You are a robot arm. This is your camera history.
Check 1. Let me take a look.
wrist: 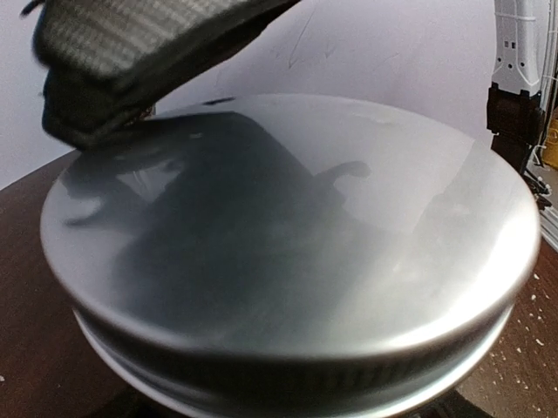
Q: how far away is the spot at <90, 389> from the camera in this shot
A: 3.9 in.
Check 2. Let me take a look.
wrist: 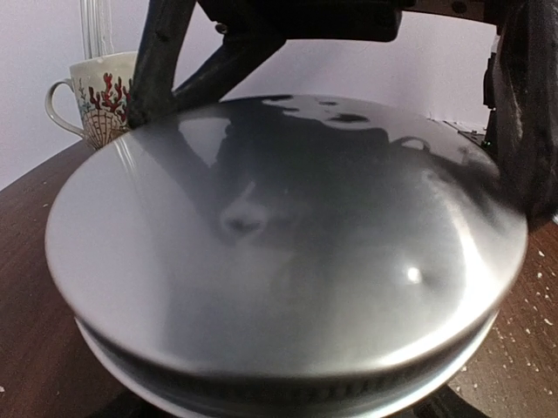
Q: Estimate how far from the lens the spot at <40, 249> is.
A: 7.2 in.
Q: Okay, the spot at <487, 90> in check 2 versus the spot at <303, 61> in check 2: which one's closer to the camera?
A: The spot at <487, 90> in check 2.
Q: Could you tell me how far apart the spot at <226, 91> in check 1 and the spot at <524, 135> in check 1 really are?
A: 21.5 in.
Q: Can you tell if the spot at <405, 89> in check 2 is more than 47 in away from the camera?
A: No.
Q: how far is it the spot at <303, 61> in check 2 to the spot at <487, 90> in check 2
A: 13.4 in.
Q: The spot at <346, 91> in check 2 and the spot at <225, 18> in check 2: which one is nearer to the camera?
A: The spot at <225, 18> in check 2.
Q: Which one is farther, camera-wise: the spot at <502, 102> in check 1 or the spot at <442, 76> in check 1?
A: The spot at <442, 76> in check 1.
